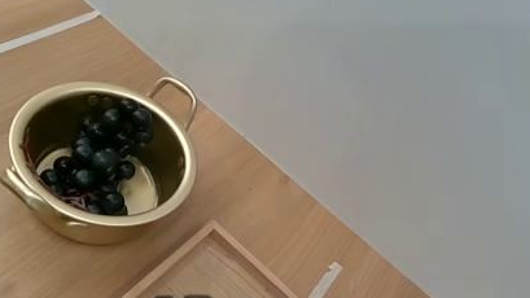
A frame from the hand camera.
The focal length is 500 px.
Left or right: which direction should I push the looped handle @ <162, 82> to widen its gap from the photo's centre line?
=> left
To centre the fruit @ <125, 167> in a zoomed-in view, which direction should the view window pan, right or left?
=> left
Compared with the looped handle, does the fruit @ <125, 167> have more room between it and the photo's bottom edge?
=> no
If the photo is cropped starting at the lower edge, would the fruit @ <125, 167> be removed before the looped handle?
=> yes
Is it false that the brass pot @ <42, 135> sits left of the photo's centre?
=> no
